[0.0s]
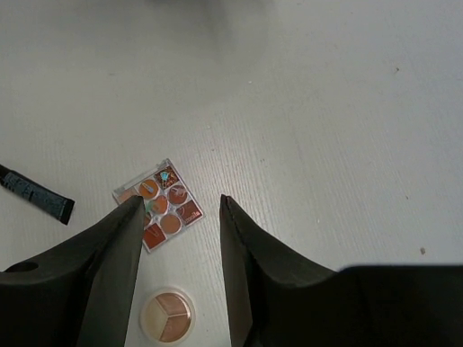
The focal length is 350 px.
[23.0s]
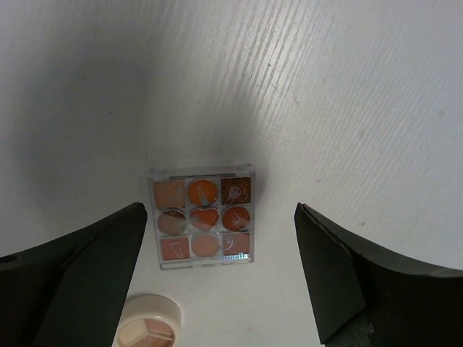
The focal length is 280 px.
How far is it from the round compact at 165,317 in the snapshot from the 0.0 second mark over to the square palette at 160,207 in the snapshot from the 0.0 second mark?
My estimate is 10.1 centimetres.
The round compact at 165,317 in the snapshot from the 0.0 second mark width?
Something like 4.6 centimetres.
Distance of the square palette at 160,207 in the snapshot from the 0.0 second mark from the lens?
Roughly 34.8 centimetres.
